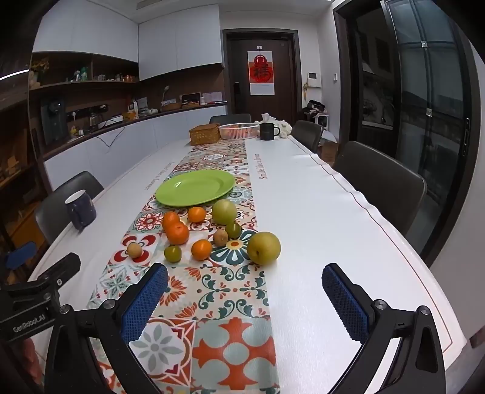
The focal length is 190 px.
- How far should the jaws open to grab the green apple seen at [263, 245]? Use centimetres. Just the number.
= 4.8
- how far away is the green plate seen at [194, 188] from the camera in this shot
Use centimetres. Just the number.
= 50.4
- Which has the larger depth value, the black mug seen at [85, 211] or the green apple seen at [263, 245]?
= black mug
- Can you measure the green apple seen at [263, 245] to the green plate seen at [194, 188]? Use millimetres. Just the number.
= 321
